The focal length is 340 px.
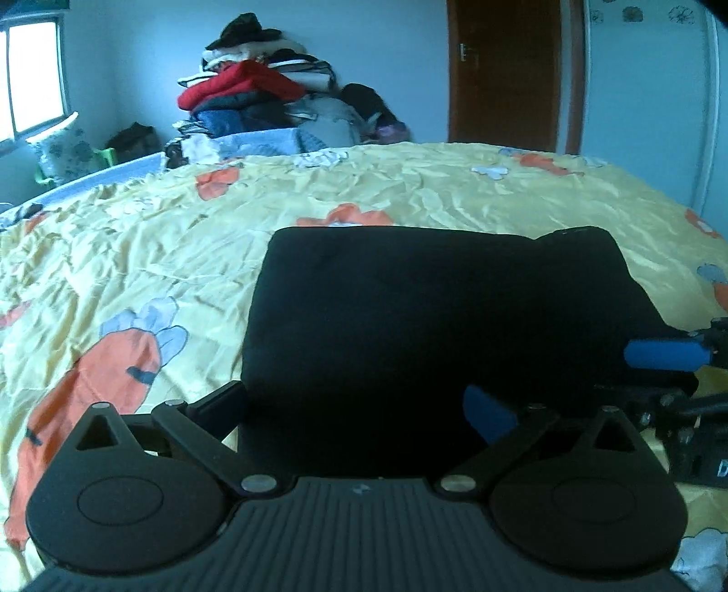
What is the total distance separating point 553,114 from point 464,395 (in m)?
2.67

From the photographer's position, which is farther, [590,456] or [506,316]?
[506,316]

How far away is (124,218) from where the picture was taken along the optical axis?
1.363 feet

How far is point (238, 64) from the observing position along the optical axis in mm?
1337

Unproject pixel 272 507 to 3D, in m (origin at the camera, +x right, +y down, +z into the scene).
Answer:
(-0.017, 0.037, 0.052)

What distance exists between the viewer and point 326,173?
479mm

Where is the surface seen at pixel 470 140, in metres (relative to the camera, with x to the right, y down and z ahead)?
(0.770, -1.188, 2.158)

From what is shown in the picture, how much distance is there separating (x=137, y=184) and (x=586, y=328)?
0.80 metres

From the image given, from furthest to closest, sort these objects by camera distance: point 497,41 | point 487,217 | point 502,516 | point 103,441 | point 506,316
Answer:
1. point 497,41
2. point 487,217
3. point 506,316
4. point 103,441
5. point 502,516

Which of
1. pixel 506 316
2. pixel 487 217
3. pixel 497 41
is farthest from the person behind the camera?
pixel 497 41

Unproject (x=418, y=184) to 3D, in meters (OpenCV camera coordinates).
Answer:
(0.070, -0.155, 0.415)

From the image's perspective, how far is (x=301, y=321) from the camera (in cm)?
18.5

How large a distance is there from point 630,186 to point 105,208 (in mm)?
961

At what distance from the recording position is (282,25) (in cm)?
171.5

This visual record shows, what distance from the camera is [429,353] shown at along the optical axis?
164 mm

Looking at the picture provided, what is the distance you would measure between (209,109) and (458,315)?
188.8 cm

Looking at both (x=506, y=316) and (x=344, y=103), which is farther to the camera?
(x=344, y=103)

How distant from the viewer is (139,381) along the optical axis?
0.18 metres

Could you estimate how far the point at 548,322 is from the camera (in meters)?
0.17

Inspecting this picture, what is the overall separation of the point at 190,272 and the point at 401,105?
2316 mm

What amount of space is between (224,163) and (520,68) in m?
2.27

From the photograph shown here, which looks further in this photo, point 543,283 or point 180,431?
point 543,283

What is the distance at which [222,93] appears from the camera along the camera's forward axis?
141.7 cm
